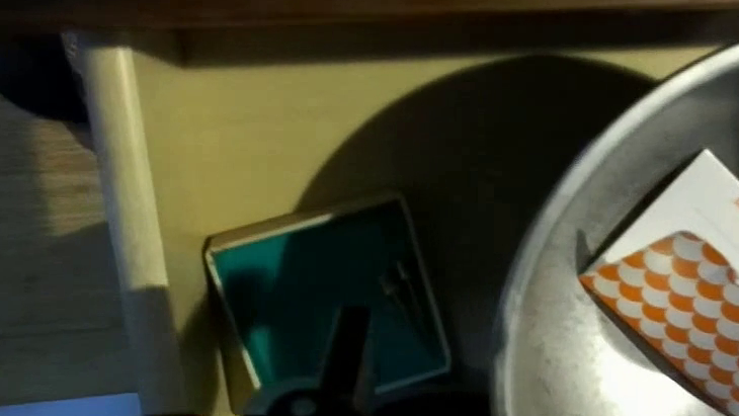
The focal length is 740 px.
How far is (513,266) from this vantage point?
0.201 meters

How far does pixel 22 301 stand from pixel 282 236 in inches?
44.30

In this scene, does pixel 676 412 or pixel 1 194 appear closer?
pixel 676 412

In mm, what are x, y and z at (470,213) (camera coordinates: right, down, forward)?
(37, 2, 273)

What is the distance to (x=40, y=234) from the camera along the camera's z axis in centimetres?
122.3

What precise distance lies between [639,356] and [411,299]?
0.099 meters

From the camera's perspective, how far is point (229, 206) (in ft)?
0.874

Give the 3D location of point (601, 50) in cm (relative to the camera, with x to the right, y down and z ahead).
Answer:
(8.3, -5.6, 26.1)

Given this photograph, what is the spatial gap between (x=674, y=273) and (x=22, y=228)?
1.157 m

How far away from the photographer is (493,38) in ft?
0.849

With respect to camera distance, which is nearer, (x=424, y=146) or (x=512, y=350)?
(x=512, y=350)

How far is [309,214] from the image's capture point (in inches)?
10.38

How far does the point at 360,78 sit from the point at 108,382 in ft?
3.771

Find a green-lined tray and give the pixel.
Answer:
(329, 294)

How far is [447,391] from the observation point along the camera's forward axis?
284 mm

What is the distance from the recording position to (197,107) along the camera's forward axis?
0.258 m

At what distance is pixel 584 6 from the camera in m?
0.150

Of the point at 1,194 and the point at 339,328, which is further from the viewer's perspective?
the point at 1,194
